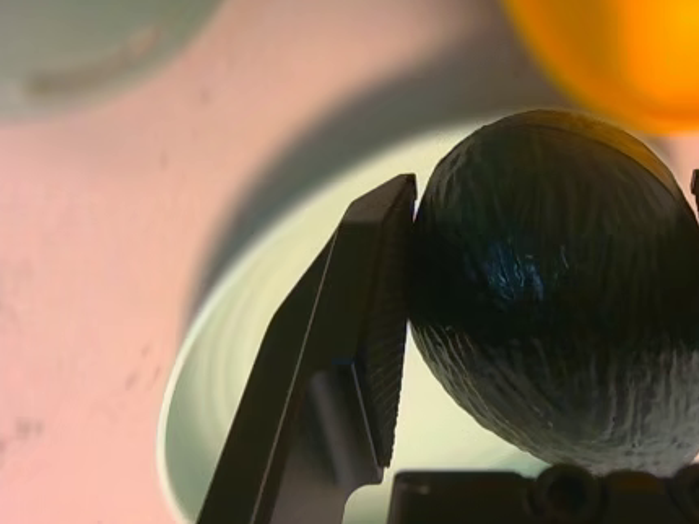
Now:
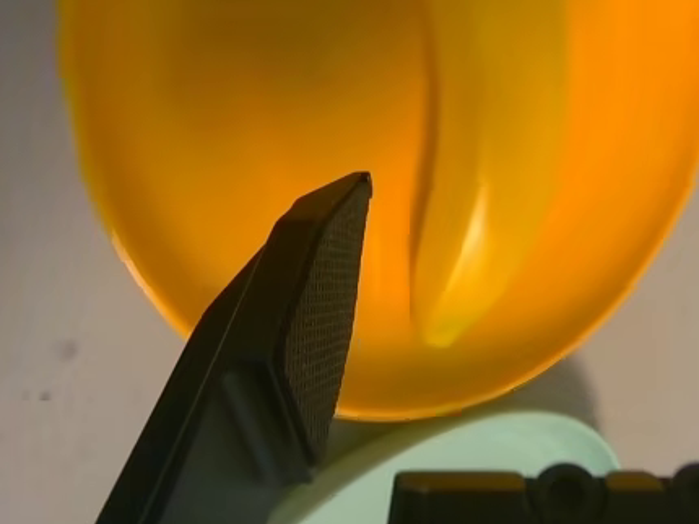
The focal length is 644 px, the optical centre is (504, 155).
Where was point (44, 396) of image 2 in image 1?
out of view
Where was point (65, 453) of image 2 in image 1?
out of view
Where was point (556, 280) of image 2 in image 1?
out of view
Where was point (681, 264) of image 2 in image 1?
out of view
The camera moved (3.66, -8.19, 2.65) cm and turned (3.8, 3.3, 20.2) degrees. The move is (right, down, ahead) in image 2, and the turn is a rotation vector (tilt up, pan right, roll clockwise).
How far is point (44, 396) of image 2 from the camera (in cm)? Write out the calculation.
Match in image 1: out of view, so can't triangulate
Estimated depth ~ 14.0 cm
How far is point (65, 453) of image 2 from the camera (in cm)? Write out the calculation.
Match in image 1: out of view, so can't triangulate
Estimated depth ~ 14.6 cm
